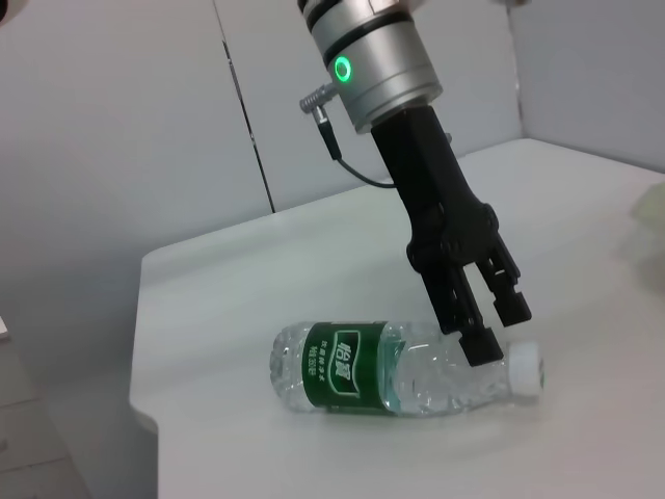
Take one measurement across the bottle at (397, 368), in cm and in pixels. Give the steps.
Actual size ≈ 17.9 cm
Edge pixels: (270, 365), (542, 373)
Size in pixels = √((542 - 270)² + (373 - 365)²) = 272 px
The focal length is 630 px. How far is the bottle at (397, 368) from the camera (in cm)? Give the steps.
Depth = focal length · actual size / size in pixels = 630 · 17.9 / 272 = 41.5 cm
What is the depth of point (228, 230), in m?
0.88
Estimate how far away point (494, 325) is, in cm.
50.0
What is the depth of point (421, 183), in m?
0.37
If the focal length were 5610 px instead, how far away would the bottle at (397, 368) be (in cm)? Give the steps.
Depth = focal length · actual size / size in pixels = 5610 · 17.9 / 272 = 369.2 cm
